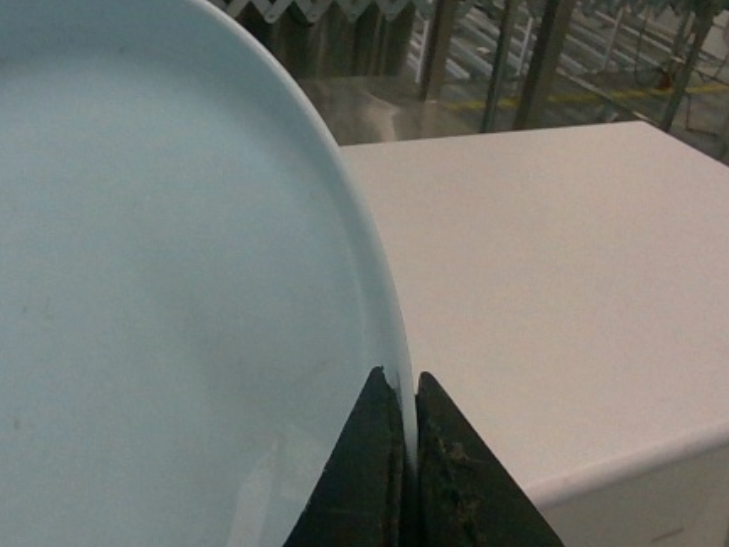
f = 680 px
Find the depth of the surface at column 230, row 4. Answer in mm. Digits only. 1627
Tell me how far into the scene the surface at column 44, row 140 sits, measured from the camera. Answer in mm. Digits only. 138
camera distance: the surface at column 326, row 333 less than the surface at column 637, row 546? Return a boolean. true
